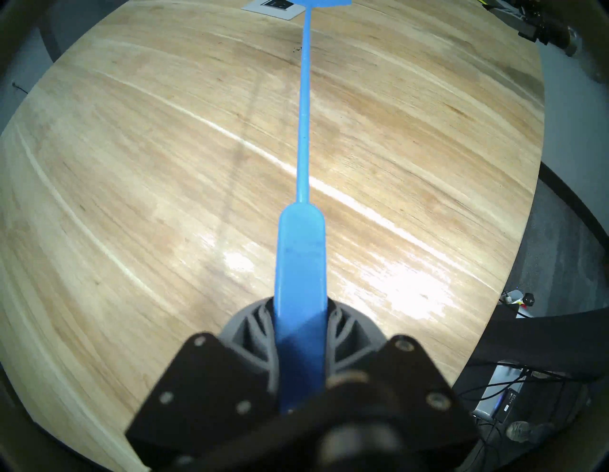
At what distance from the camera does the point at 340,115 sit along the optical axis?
292 mm

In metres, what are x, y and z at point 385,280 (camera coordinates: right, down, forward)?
(0.083, 0.046, 0.230)

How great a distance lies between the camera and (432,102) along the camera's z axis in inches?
12.09

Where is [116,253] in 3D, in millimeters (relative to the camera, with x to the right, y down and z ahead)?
(-207, 21, 231)

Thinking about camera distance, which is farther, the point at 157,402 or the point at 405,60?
the point at 405,60

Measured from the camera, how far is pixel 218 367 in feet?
0.22

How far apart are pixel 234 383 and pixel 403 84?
0.41m

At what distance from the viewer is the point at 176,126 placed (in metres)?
0.28

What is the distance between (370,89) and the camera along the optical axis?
309 millimetres

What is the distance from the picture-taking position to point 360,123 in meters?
0.29

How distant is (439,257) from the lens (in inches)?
9.37

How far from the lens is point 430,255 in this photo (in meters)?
0.24

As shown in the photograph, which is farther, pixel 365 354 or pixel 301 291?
pixel 301 291

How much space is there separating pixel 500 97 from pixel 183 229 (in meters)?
0.53

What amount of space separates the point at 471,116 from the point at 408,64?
0.428 ft

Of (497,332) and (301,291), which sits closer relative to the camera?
(301,291)

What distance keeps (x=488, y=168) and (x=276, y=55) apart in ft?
1.15

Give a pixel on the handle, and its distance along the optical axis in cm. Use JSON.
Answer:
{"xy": [302, 280], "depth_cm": 10.9}
